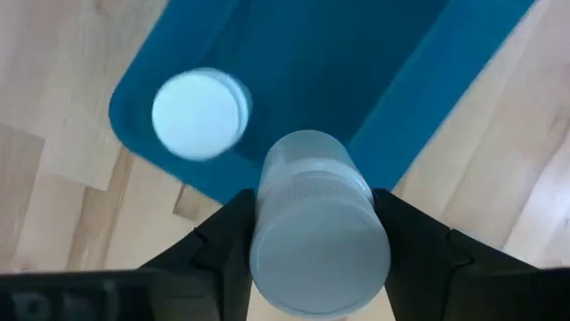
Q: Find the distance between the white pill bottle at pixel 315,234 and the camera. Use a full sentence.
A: The camera depth at the white pill bottle at pixel 315,234 is 7.7 centimetres.
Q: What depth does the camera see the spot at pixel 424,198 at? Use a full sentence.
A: The depth of the spot at pixel 424,198 is 22.6 centimetres.
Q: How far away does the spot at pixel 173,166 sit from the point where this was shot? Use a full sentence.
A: The camera depth at the spot at pixel 173,166 is 14.5 centimetres.
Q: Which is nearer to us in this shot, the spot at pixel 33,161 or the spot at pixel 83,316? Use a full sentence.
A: In this photo, of the spot at pixel 33,161 and the spot at pixel 83,316, the one closer to the camera is the spot at pixel 83,316.
